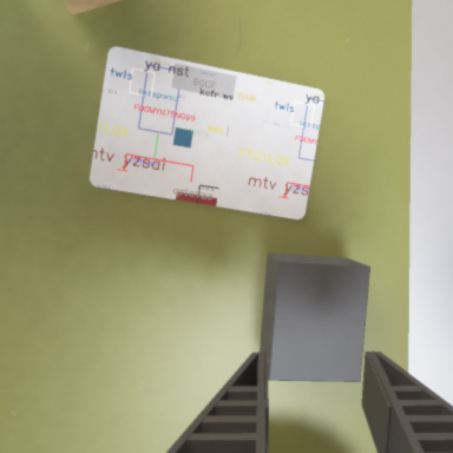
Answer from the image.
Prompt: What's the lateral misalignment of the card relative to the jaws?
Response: 37 mm to the left

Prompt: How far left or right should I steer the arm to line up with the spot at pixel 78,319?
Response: 86 mm to the left

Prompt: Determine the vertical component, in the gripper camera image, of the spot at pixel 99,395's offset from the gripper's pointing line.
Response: 40 mm down

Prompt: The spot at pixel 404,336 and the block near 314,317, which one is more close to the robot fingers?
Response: the block near 314,317

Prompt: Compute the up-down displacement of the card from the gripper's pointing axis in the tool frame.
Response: 60 mm up

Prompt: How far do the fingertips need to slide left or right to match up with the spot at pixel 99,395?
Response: 79 mm to the left

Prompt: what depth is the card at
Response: 161 mm

